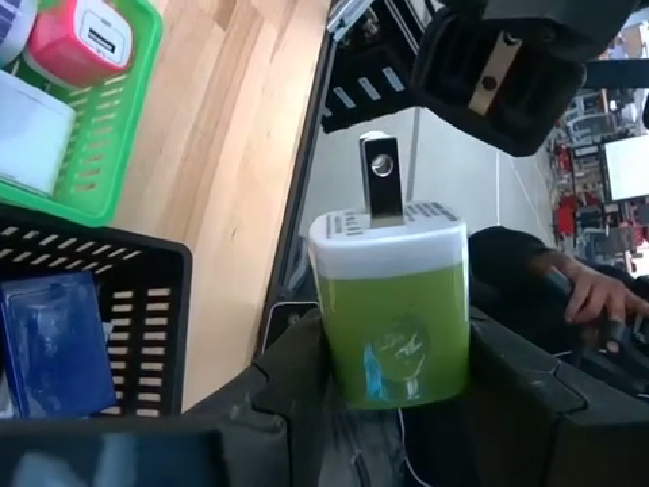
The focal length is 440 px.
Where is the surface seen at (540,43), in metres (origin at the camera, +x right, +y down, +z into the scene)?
(0.072, -0.067, 0.141)

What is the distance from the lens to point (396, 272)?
0.076 metres

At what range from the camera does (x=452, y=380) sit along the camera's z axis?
8.0cm

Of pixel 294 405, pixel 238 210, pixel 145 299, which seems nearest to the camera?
pixel 294 405

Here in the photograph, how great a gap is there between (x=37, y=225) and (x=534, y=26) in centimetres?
18.6

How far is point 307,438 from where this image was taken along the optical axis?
7.3cm

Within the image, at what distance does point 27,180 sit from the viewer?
0.186 meters

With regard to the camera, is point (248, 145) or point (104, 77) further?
point (248, 145)

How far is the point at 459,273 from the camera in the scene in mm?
78

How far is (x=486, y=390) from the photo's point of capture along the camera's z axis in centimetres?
7.9

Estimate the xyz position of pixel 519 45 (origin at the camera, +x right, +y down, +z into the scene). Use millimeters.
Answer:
(72, -73, 158)

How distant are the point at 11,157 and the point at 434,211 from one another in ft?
0.585

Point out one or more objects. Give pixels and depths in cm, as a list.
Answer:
- pink charger (80, 39): 18.8 cm
- white block (11, 125): 18.4 cm
- green-and-white plug charger (390, 318): 7.9 cm

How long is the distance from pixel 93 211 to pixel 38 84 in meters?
0.079

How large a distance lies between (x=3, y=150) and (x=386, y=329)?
17.9 cm

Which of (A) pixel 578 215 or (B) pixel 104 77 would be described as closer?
(B) pixel 104 77

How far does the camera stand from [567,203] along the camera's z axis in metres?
5.429

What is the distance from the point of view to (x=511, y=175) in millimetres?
4385
